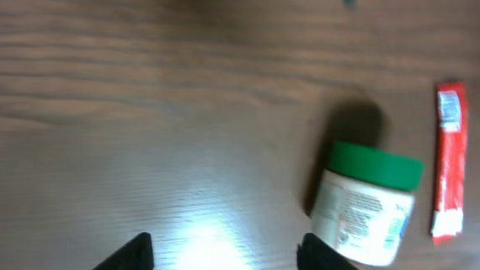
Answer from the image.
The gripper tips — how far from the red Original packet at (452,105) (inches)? about 10.8 in
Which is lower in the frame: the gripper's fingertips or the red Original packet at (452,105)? the gripper's fingertips
